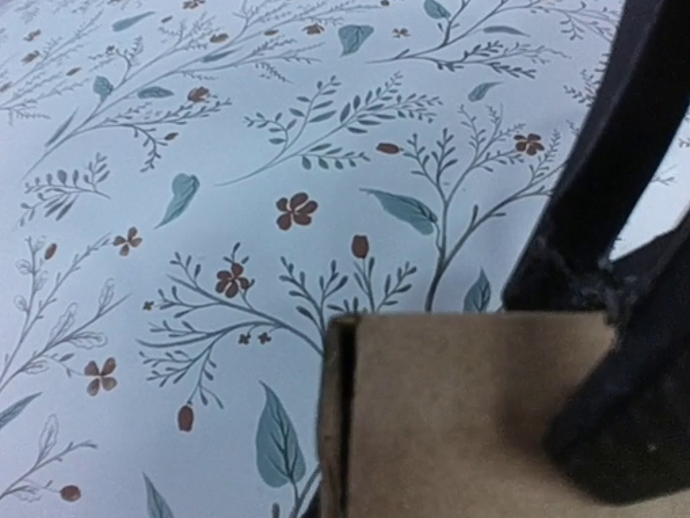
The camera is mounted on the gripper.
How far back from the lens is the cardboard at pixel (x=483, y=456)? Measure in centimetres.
3.8 centimetres.
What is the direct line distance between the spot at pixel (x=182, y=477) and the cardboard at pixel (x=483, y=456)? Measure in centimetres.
11.6 centimetres.
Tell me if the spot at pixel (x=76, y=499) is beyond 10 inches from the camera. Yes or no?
No.
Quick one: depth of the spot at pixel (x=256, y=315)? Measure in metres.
0.152 metres.
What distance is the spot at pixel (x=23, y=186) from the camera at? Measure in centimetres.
19.0 centimetres.
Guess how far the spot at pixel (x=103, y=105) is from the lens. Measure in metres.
0.217 metres.
